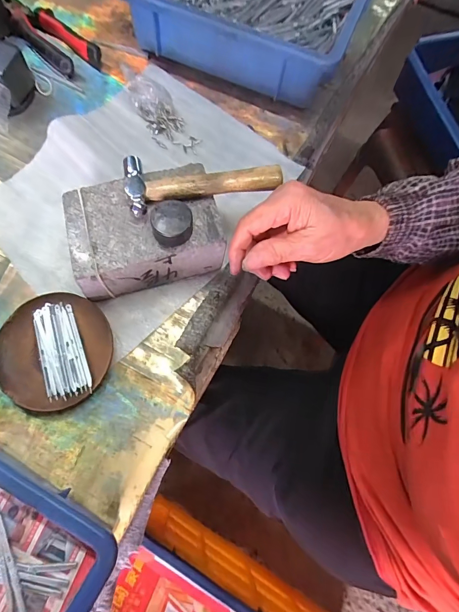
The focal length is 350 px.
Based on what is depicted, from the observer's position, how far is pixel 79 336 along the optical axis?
1.089ft

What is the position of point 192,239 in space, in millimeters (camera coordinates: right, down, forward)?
(-39, -62, 329)

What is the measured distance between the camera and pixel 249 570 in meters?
0.681

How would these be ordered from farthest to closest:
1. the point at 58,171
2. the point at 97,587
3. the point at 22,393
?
the point at 58,171 → the point at 22,393 → the point at 97,587

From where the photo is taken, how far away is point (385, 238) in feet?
1.021

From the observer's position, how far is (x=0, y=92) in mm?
405

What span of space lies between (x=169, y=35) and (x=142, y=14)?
40 millimetres

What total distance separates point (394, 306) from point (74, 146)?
40.2cm

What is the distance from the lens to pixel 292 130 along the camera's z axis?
0.470 meters

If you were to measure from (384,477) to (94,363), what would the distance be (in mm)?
286

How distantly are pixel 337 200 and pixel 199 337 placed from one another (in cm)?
17.5

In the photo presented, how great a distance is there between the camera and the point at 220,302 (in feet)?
1.202

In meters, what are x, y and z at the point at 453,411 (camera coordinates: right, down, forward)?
(0.140, 0.069, 0.239)

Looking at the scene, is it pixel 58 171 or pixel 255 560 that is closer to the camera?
pixel 58 171

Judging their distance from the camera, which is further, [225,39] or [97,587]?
[225,39]

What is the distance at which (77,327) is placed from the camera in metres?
0.337

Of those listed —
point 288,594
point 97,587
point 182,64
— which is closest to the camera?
point 97,587

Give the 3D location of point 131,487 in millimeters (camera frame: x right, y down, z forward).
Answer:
(-92, 167, 302)

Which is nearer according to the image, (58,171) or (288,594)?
(58,171)

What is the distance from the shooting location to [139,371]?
1.115 ft

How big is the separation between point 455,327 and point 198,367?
220mm

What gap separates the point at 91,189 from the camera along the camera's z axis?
337 mm

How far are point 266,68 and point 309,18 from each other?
0.486 ft
